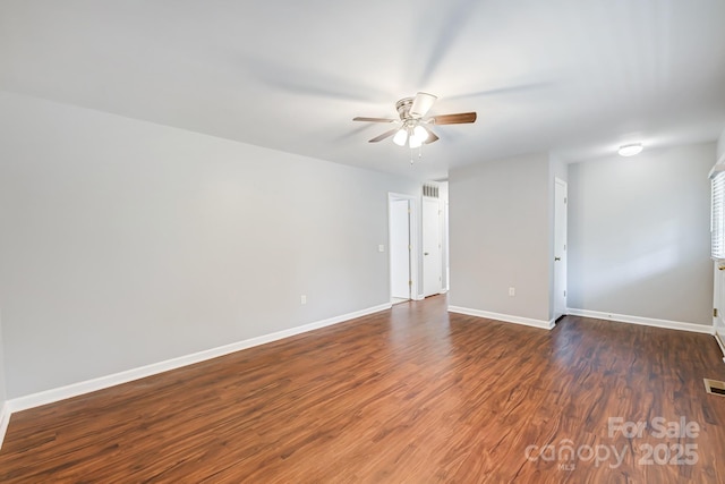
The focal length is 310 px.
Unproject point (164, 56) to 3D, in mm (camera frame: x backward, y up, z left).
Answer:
(-1967, 1167, 1242)

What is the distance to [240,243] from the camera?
3.79m

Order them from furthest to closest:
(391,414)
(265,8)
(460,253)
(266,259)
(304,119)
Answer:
(460,253), (266,259), (304,119), (391,414), (265,8)

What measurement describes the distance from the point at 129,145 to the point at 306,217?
213cm

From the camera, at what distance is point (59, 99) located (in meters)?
2.56

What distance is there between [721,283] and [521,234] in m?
2.08

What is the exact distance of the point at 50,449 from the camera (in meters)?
2.05

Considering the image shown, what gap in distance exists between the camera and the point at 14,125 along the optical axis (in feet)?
8.07

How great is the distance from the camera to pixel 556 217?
4.62 m

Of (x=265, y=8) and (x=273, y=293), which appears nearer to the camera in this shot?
(x=265, y=8)

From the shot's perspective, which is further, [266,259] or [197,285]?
[266,259]

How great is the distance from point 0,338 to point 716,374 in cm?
612

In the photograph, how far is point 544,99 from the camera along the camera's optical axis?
2.59 meters

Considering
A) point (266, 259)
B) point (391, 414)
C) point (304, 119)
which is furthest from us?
point (266, 259)

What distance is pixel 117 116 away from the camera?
9.52 ft

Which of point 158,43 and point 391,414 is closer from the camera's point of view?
point 158,43

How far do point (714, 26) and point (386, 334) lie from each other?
3.88m

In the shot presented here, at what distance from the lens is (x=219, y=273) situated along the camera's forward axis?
360 centimetres

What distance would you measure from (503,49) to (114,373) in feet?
13.4

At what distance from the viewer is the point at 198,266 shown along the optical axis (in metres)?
3.44

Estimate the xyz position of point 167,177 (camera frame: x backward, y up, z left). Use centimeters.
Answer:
(-321, 66, 201)

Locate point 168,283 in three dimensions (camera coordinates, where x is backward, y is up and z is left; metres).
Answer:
(-3.23, -0.43, 2.00)

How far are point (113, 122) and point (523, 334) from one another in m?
5.17
